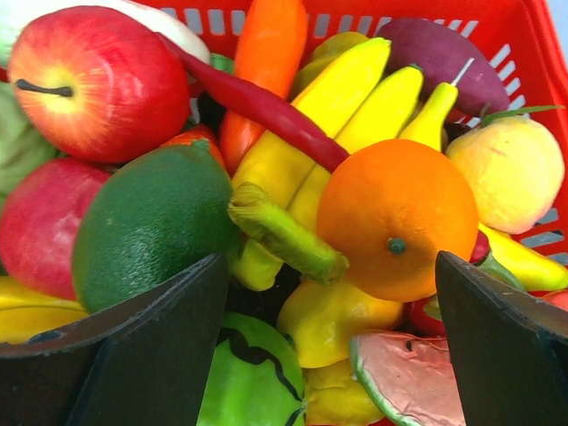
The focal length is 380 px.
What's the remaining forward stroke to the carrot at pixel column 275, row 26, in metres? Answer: That'd be 0.164 m.
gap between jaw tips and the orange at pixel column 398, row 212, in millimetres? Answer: About 33 mm straight-line.
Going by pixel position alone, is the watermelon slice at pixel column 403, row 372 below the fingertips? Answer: Yes.
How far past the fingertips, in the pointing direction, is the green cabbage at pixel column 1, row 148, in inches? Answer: About 2.7 in, forward only.
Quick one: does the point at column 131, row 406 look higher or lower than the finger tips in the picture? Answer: In the picture, the point at column 131, row 406 appears lower than the finger tips.
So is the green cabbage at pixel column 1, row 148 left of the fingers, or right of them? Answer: The answer is left.
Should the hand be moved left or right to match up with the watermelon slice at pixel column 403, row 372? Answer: Right for the watermelon slice at pixel column 403, row 372.
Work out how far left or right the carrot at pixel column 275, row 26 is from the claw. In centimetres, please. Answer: Probably 3.5 cm left.
